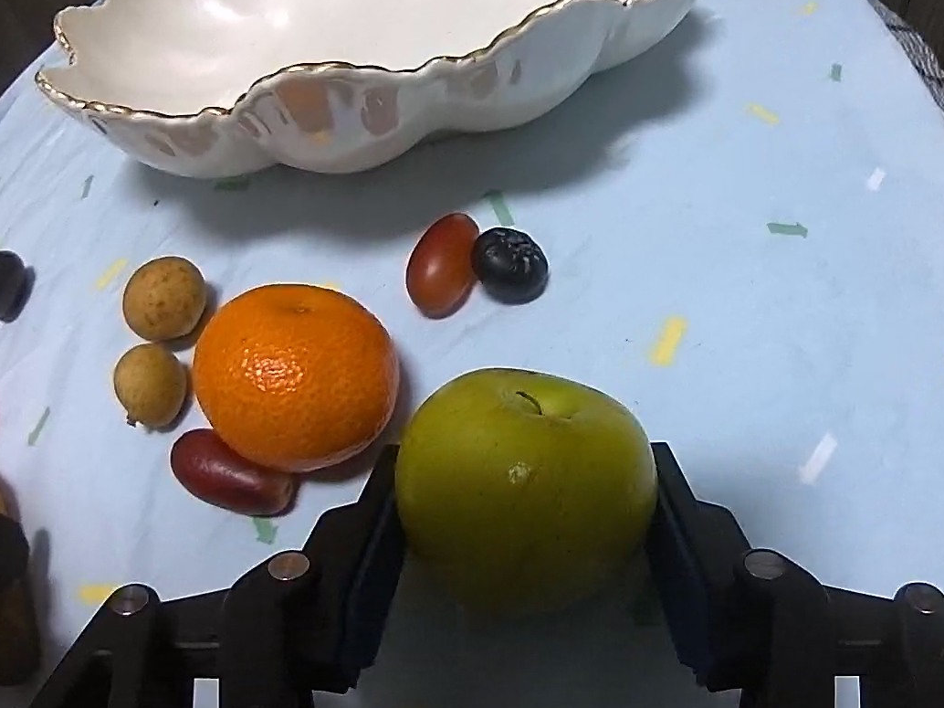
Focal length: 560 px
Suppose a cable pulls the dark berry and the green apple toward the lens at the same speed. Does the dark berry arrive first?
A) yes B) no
B) no
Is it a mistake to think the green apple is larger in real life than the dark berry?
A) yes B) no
B) no
